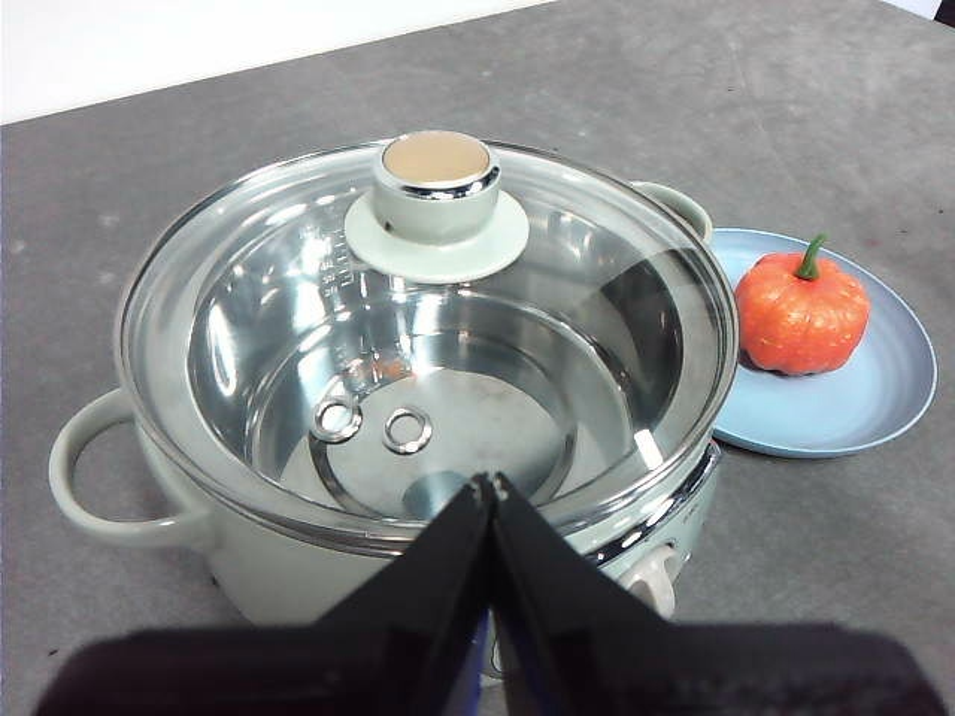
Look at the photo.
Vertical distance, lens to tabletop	32.8 cm
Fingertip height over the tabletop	21.2 cm
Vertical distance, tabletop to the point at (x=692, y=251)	14.4 cm
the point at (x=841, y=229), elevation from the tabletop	0.0 cm
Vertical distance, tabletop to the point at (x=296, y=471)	6.3 cm
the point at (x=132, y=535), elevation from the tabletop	11.9 cm
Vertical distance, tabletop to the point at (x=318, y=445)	5.8 cm
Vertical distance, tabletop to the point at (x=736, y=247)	1.6 cm
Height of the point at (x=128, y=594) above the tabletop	0.0 cm
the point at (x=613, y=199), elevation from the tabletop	14.3 cm
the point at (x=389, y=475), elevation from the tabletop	5.1 cm
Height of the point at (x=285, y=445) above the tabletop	6.9 cm
